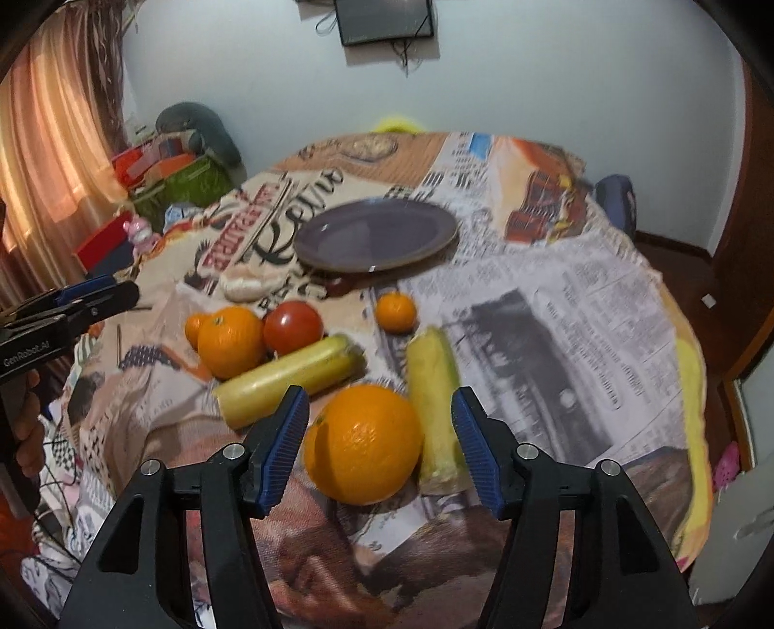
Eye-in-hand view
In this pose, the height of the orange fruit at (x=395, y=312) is 24 millimeters.
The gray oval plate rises 18 millimeters from the bed.
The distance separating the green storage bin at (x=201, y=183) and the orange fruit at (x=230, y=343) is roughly 1511 millimeters.
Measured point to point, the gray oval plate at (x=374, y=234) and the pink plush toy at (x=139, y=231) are 880 millimeters apart.
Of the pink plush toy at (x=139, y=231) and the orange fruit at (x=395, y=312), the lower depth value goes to the orange fruit.
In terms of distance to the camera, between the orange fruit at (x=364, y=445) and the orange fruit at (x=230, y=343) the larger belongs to the orange fruit at (x=230, y=343).
